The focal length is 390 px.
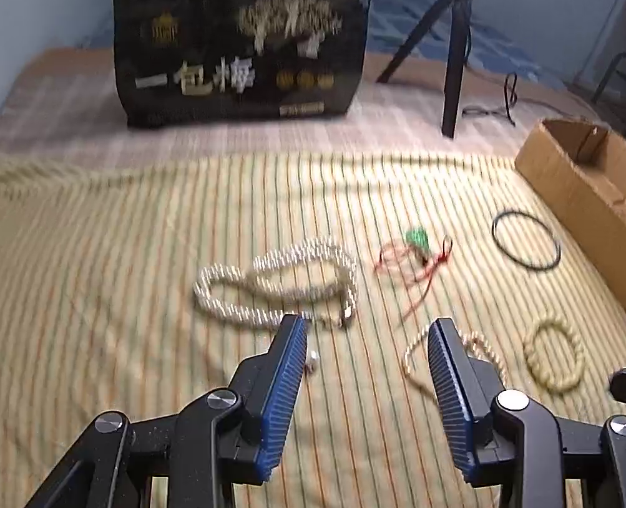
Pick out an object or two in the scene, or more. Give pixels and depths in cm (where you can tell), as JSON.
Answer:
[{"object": "thin necklace", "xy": [414, 353]}, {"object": "striped sheet", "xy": [50, 309], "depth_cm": 20.3}, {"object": "bed", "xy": [50, 135], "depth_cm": 31.0}, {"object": "tripod", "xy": [457, 43], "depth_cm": 35.3}, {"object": "open cardboard box", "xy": [613, 204]}]

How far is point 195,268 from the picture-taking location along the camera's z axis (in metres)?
0.243

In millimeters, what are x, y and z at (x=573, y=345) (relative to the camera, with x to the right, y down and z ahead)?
(193, 73, 237)

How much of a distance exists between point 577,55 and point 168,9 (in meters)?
2.297

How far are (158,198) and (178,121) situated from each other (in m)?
0.105

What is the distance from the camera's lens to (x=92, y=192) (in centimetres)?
26.6

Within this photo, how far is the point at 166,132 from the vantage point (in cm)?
33.0

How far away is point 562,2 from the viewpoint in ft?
4.450

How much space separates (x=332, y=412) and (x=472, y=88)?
0.500 meters

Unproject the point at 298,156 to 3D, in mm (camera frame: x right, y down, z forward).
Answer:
(-13, -83, 324)

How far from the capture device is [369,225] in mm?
287

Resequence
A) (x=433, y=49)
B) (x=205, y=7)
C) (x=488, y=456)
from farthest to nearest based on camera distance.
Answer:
(x=433, y=49) → (x=205, y=7) → (x=488, y=456)

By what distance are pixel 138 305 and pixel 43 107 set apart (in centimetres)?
30.6

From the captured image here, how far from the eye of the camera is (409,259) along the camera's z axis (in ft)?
0.895

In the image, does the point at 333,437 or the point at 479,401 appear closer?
the point at 479,401

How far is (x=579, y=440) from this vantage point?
0.059m

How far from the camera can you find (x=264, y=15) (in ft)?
0.948

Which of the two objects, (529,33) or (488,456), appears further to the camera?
(529,33)
